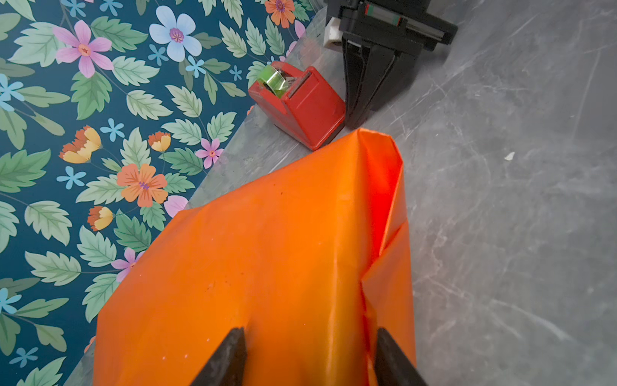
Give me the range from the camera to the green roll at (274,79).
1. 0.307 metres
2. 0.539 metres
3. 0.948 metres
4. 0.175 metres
1
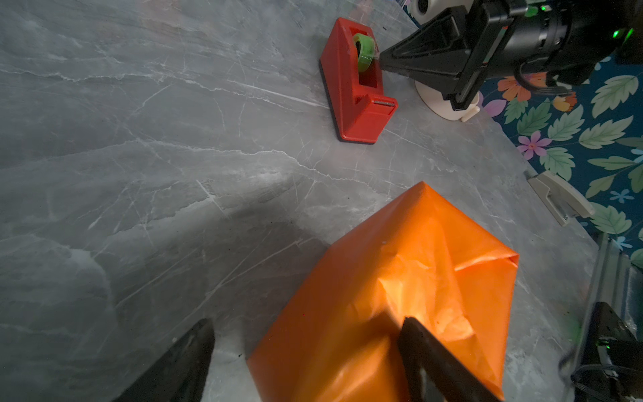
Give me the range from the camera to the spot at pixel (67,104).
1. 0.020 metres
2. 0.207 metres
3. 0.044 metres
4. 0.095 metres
2
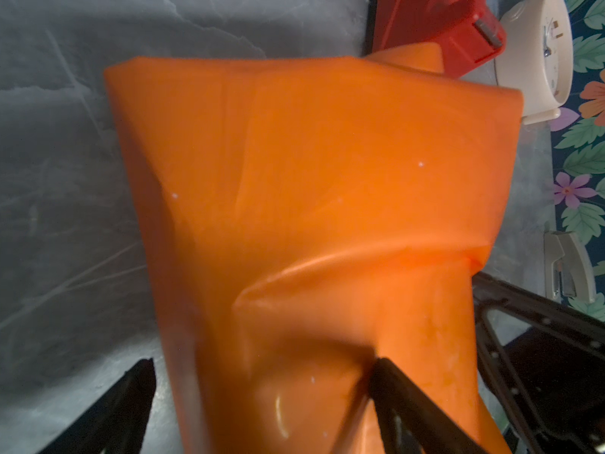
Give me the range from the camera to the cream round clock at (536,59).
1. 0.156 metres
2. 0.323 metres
2
